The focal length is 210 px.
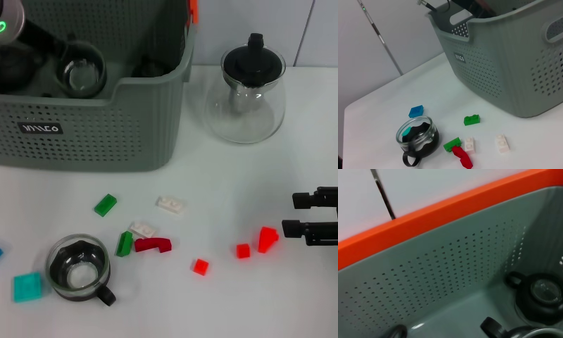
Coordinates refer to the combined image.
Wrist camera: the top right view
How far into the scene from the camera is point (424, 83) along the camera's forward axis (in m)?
0.697

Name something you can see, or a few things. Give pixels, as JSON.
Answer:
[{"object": "teacup", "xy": [417, 135]}]

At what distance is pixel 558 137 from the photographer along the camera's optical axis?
331 millimetres

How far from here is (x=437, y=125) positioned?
1.568 ft

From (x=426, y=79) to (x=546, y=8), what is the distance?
481 mm

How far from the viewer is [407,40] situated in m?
0.825

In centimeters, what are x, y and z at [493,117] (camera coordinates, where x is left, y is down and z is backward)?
(-8.5, 6.5, -42.7)

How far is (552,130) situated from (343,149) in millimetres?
488

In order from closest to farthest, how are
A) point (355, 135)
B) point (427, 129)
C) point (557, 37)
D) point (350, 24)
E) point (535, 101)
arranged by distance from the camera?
1. point (557, 37)
2. point (535, 101)
3. point (427, 129)
4. point (355, 135)
5. point (350, 24)

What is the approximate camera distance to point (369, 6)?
738 millimetres

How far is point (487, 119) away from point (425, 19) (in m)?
0.530

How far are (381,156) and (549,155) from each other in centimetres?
33.2

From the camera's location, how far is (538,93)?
0.355 meters

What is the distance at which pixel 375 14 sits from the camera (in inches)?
29.70

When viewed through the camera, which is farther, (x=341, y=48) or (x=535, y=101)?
(x=341, y=48)

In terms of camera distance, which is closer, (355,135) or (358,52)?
(355,135)

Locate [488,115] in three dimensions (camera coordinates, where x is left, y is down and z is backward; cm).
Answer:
(-7.8, 6.4, -43.6)

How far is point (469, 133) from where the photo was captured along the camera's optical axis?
414mm
